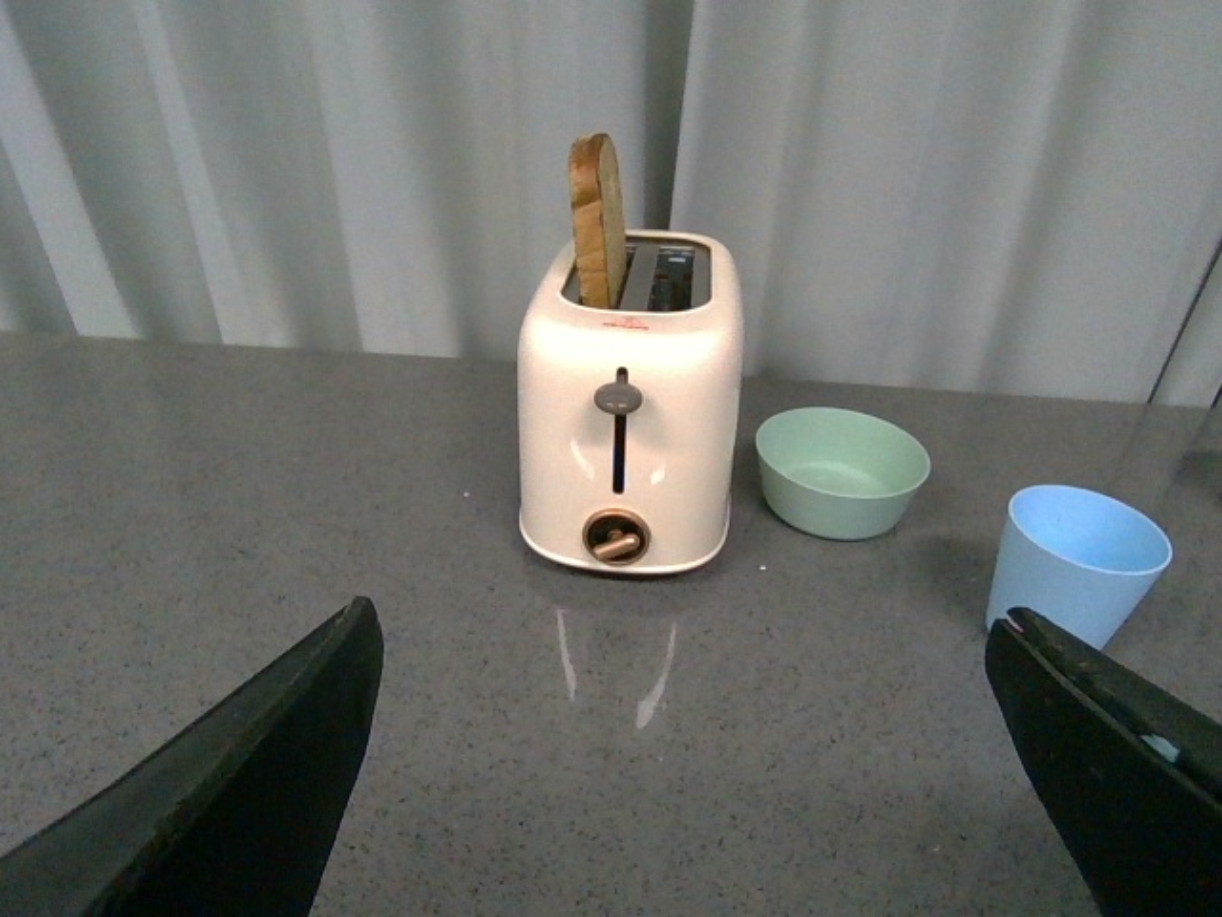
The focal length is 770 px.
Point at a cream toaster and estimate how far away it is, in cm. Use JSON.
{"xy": [631, 386], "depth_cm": 38.3}
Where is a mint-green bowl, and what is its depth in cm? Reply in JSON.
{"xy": [842, 472], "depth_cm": 58.8}
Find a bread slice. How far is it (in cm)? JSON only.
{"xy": [596, 195], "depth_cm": 42.3}
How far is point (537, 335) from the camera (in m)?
0.402
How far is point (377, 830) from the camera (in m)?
0.329
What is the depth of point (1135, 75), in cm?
57.6
